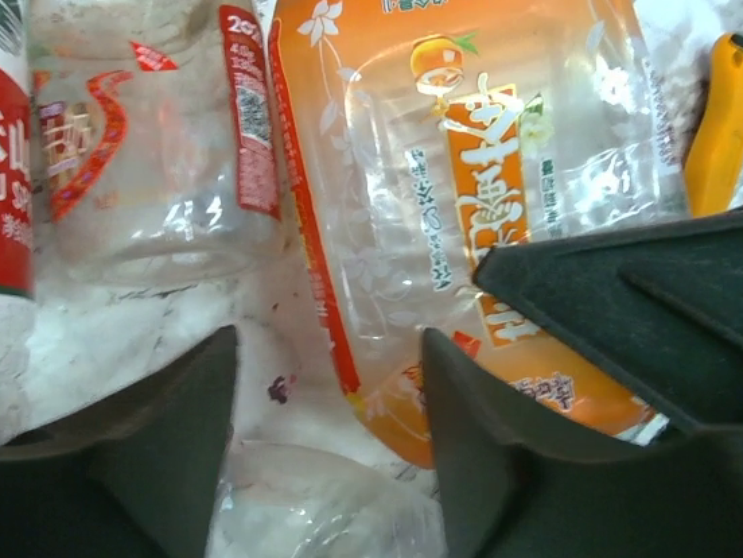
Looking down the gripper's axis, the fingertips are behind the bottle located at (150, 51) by 5.0 cm.
